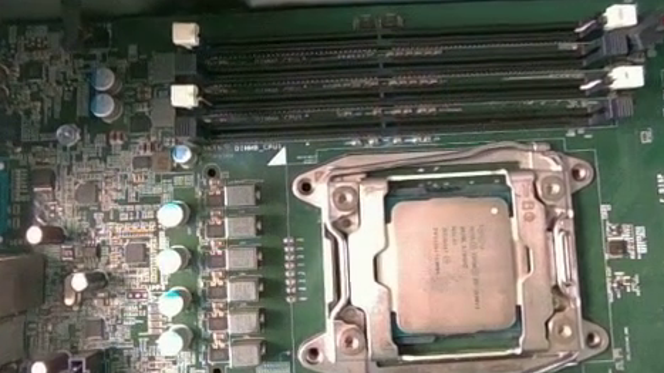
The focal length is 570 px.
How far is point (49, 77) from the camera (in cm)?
19.5
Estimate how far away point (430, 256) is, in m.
0.182
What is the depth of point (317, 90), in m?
0.192
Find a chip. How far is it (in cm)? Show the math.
Position in the image: (445, 265)
Edges: (378, 271), (513, 261)
Size in the image = sqrt((513 - 378)^2 + (271 - 261)^2) = 135 px
True size: about 4.4 cm
Distance from the camera = focal length * true size / size in the image = 570 * 4.4 / 135 = 18.6 cm
